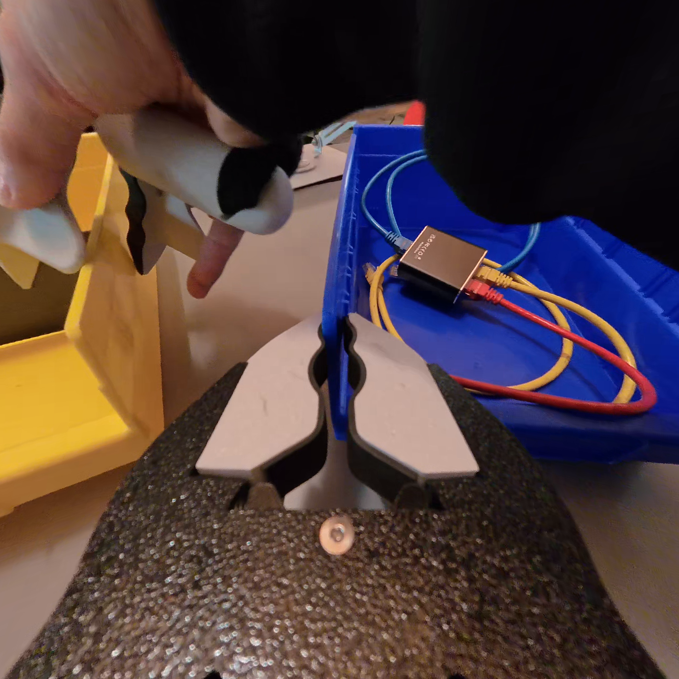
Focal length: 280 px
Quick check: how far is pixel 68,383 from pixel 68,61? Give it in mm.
199 mm.

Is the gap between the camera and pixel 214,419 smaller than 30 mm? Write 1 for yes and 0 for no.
0

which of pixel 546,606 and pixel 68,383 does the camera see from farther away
Pixel 68,383.

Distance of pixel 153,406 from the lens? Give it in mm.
157 mm.

